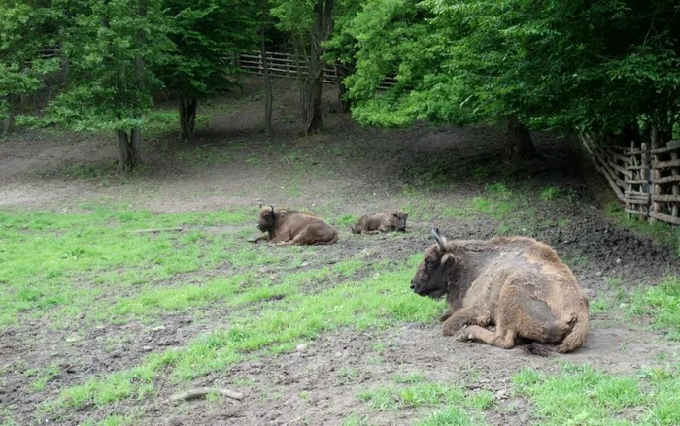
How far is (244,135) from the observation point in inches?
1286

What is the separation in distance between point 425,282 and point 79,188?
65.1ft

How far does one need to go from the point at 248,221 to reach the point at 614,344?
1296 cm

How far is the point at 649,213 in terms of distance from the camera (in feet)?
47.8

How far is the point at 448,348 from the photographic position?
6699mm

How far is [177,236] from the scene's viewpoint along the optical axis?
1611cm

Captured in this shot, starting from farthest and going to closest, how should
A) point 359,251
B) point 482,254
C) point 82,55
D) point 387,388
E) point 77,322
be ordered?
point 82,55 → point 359,251 → point 77,322 → point 482,254 → point 387,388

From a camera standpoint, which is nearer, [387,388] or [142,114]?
[387,388]

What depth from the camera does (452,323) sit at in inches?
286

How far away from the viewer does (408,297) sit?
8.80 meters

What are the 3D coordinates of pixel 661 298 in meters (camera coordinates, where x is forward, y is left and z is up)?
(8.04, -3.88, -1.03)

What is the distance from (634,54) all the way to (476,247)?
12.7 feet

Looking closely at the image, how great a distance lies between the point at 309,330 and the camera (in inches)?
306

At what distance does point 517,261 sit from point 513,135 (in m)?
17.6

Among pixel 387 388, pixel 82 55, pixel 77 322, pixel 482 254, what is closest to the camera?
pixel 387 388

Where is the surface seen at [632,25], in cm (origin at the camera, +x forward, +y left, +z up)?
(1041, -458, 293)

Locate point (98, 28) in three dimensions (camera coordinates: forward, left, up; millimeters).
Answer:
(25109, 9103, 6960)

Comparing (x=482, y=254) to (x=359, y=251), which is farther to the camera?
(x=359, y=251)

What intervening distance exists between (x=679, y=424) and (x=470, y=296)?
10.5ft

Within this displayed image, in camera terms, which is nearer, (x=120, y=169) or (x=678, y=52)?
(x=678, y=52)

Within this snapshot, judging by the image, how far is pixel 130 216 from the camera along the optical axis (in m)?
19.4

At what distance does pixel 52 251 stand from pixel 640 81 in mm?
12129

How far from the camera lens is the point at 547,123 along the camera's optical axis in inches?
653
